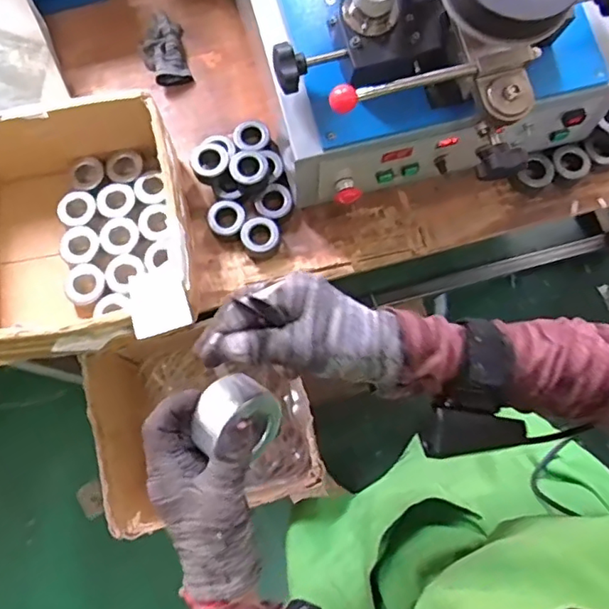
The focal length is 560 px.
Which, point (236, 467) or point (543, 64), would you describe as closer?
point (236, 467)

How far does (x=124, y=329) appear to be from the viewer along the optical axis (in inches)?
29.45

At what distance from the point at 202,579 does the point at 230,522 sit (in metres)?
0.04

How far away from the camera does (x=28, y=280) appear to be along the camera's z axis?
0.88 metres

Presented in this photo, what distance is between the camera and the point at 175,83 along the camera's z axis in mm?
967

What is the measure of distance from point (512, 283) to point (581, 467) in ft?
3.64

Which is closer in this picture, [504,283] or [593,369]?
[593,369]

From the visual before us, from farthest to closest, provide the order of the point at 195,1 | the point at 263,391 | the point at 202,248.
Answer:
1. the point at 195,1
2. the point at 202,248
3. the point at 263,391

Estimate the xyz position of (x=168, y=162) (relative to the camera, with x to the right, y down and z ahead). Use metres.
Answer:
(-0.193, -0.202, 0.760)

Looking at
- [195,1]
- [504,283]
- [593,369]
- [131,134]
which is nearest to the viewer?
[593,369]

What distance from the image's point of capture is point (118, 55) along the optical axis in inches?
40.02

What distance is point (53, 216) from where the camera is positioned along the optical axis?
89.8 cm

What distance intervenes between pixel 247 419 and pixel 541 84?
2.298ft

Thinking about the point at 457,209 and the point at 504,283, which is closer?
the point at 457,209

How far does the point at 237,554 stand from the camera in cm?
39.3

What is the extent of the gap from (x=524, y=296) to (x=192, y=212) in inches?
43.07

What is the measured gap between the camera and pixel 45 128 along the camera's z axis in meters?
0.78

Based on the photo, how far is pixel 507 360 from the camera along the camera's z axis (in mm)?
387

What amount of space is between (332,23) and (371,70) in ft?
0.39

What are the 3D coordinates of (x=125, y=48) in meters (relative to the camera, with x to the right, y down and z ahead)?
(-0.346, -0.494, 1.016)

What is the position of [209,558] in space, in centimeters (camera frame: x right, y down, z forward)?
(-6.5, 16.7, 38.5)

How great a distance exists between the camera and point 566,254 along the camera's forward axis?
1.57 meters

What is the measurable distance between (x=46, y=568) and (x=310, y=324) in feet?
4.50
